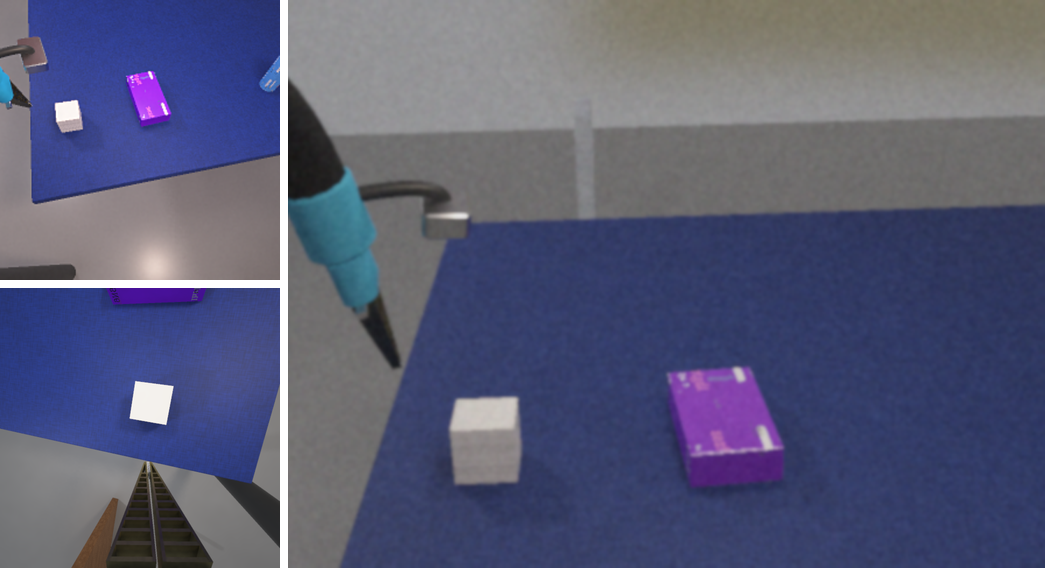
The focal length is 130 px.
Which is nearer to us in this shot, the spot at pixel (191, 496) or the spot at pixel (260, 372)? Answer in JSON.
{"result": "spot at pixel (260, 372)"}
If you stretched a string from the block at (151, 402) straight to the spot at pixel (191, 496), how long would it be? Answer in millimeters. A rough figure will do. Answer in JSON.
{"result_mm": 1277}
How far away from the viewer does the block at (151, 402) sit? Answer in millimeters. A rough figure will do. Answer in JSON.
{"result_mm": 196}
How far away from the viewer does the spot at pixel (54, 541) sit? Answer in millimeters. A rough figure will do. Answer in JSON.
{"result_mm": 1477}
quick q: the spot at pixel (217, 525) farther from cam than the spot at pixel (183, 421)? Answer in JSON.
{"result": true}
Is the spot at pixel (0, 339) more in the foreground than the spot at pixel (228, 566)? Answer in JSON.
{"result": true}
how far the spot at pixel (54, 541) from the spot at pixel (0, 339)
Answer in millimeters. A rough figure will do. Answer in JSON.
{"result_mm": 2038}
